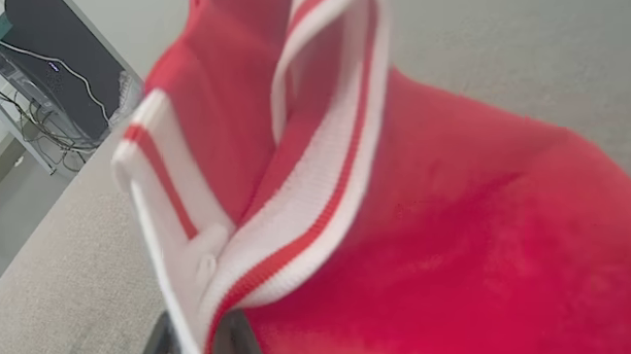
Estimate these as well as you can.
How far off is the surface at (431, 62) from whoever took this picture (mm)? A rough figure will do. Format: JSON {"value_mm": 315}
How much deeper does the surface at (71, 142) sit in the image than the surface at (607, 101) (mm)? A rough figure will do. Format: JSON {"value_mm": 1524}
The surface at (19, 157) — depth (mm)? A rough figure will do. Format: JSON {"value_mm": 2619}
